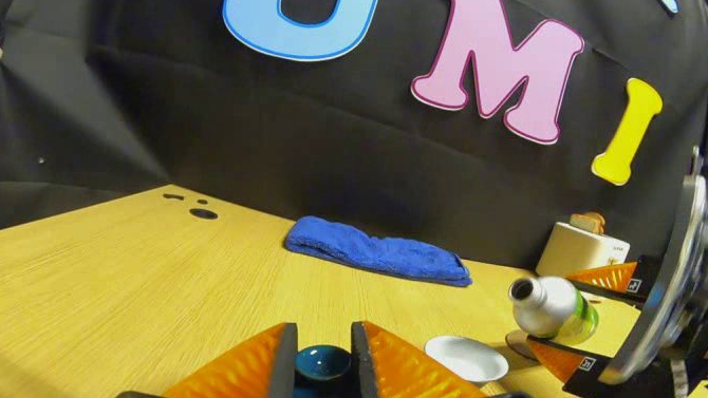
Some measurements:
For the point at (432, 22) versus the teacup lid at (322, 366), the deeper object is the point at (432, 22).
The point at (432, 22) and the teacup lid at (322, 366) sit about 70 centimetres from each other.
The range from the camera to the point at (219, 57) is 58 centimetres.
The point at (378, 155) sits 70 centimetres from the camera.
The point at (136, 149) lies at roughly 64 centimetres from the camera.
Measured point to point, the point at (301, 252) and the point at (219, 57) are 45 centimetres apart.
